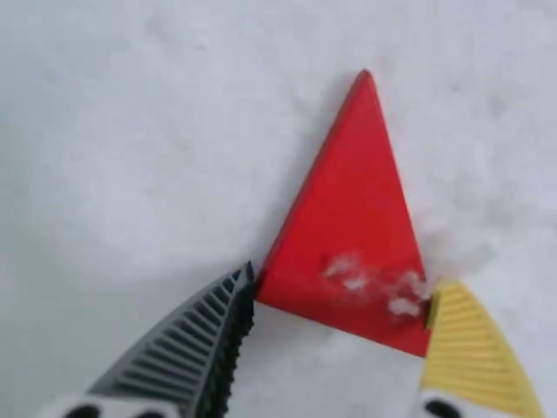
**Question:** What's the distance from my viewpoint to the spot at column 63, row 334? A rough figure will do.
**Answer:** About 5 in.

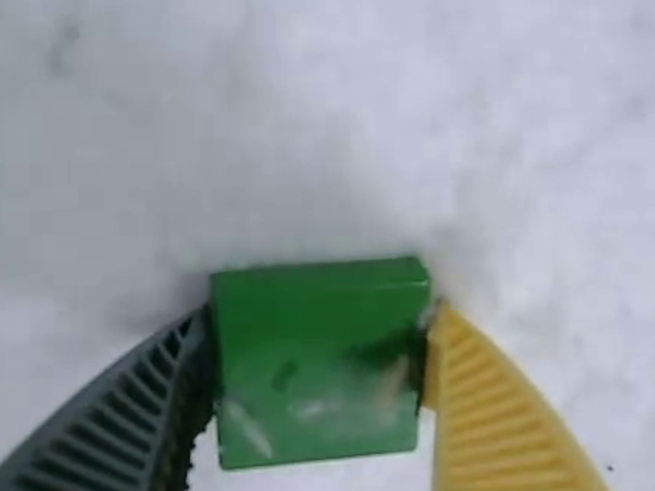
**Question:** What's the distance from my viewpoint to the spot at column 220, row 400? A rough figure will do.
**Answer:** About 5 in.

